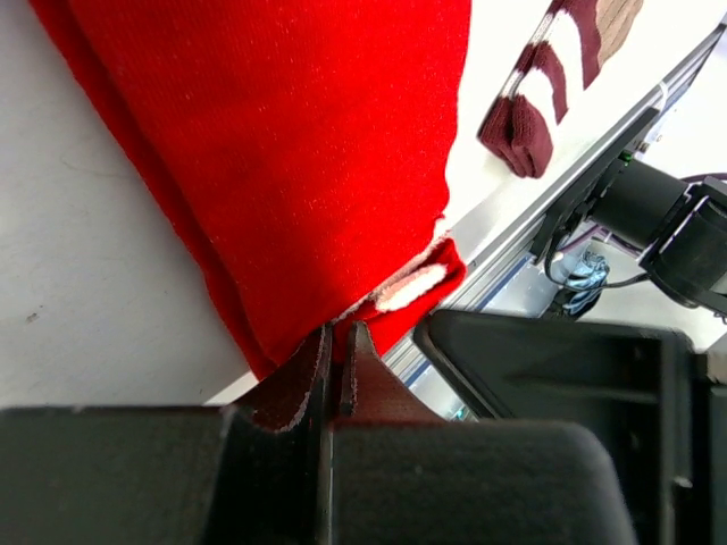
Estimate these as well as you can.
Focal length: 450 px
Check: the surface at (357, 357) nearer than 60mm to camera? no
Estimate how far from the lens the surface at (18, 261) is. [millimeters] ~66mm
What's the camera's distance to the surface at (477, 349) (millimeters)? ~159mm
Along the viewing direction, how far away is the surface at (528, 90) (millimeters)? ~156mm
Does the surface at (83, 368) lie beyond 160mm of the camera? no
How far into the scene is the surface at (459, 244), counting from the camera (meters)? ~0.226m
